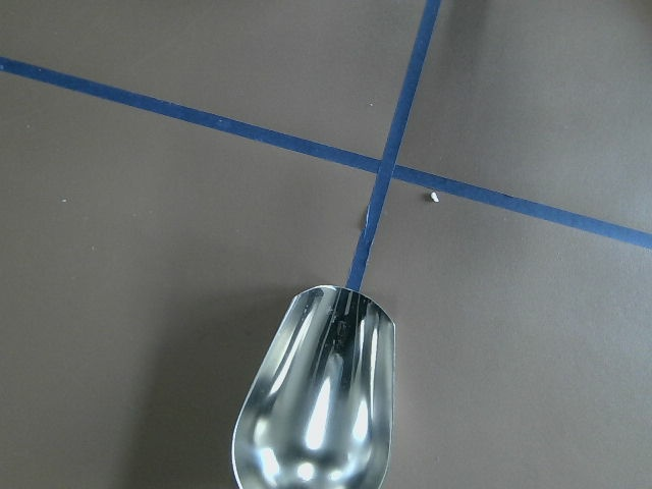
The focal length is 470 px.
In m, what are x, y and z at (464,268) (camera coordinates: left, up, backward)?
(-0.096, -0.018, -0.331)

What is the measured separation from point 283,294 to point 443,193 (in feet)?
0.439

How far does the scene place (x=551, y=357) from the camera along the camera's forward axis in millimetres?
328

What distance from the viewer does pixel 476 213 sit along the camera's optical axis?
33.2cm

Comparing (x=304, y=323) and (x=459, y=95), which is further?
(x=459, y=95)

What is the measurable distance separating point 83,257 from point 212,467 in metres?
0.173

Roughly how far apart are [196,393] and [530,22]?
0.354 meters

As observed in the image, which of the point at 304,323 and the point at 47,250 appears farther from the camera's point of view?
the point at 47,250

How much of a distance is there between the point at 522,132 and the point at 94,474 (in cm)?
38.5

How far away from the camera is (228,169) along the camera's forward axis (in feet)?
1.099

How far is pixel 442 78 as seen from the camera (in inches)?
13.22

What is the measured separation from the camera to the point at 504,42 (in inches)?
13.23

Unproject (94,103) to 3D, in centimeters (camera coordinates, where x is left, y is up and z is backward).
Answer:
(16.7, 10.0, -33.8)

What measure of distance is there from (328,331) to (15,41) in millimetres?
307

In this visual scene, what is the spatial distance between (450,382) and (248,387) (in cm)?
14.2

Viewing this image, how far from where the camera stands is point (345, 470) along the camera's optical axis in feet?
0.985

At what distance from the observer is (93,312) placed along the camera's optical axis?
33.3 cm

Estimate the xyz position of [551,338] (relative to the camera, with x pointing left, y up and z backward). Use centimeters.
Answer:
(-15.7, -6.7, -32.9)

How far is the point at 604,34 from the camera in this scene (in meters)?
0.336

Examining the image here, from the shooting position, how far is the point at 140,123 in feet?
1.105
